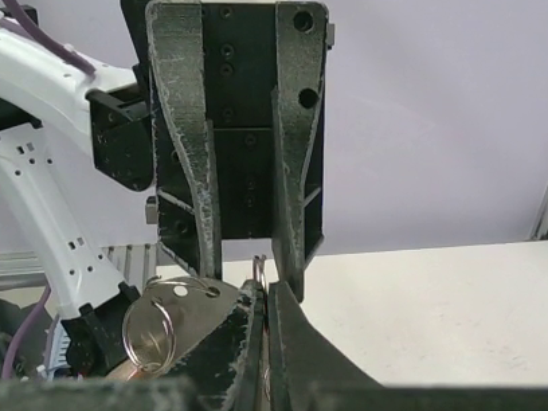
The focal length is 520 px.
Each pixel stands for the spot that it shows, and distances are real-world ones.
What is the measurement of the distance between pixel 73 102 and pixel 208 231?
0.853ft

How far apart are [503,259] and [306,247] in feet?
2.53

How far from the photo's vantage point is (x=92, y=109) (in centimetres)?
36.5

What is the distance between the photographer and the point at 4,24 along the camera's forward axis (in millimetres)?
446

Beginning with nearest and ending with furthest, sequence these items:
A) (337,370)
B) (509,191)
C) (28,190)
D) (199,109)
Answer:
1. (337,370)
2. (199,109)
3. (28,190)
4. (509,191)

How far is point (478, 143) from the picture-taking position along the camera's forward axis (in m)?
0.89

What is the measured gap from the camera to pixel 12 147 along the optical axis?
49.4 cm

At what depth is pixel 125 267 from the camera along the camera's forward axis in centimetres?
83.1

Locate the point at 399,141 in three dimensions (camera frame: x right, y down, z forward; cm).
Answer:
(20.5, -10.3, 86.1)

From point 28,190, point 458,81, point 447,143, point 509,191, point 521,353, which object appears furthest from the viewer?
point 509,191

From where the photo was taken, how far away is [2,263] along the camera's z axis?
0.82 m

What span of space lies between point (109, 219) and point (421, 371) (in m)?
0.54

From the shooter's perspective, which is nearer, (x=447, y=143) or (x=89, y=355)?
(x=89, y=355)

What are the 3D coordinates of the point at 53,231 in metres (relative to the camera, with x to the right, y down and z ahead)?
(-0.217, 0.026, 0.509)

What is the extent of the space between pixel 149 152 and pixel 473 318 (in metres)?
0.59

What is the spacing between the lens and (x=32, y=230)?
510mm

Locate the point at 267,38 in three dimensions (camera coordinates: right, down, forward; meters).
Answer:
(-0.002, -0.067, 0.213)

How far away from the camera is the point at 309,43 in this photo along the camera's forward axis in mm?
210

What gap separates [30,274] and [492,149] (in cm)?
78.3

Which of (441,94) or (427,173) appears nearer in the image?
(441,94)

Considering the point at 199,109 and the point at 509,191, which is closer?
the point at 199,109

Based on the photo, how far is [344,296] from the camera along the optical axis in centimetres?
78.4

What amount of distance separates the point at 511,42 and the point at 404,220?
1.095 feet
